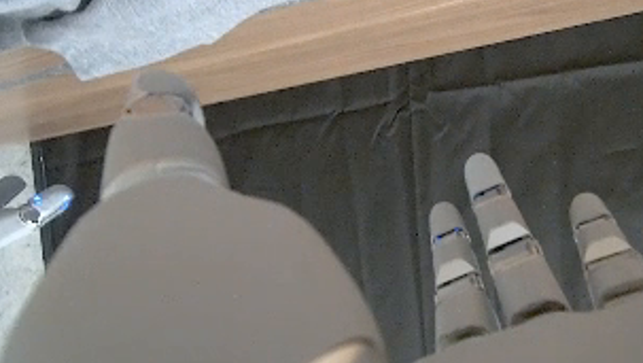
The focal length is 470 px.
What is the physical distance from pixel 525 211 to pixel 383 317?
0.788 feet

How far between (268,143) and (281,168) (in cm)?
4.3

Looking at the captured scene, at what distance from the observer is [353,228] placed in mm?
678

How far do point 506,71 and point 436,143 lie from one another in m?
0.124

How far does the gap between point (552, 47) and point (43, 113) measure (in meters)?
0.738

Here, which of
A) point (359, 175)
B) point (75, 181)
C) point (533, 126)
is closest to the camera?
point (533, 126)

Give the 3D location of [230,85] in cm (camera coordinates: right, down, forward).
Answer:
(-12.0, -12.1, 70.2)

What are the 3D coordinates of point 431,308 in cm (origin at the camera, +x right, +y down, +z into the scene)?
(15.3, 16.1, 61.8)

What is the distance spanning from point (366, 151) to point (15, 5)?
43.1cm

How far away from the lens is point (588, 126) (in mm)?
527

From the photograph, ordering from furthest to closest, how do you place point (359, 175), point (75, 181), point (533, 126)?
point (75, 181)
point (359, 175)
point (533, 126)

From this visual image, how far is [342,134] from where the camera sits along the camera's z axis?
689 millimetres

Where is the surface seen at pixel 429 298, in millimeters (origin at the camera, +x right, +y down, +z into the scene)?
(150, 147, 620)

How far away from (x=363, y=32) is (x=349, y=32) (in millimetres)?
16

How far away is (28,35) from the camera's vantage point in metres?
0.431

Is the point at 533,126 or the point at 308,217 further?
the point at 308,217

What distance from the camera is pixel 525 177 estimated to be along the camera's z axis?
0.561m

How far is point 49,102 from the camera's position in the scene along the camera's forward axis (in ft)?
2.423

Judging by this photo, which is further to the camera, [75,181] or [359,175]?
[75,181]

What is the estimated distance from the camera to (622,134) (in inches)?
20.01

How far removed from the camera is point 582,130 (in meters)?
0.530

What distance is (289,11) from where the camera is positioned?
45.2 centimetres
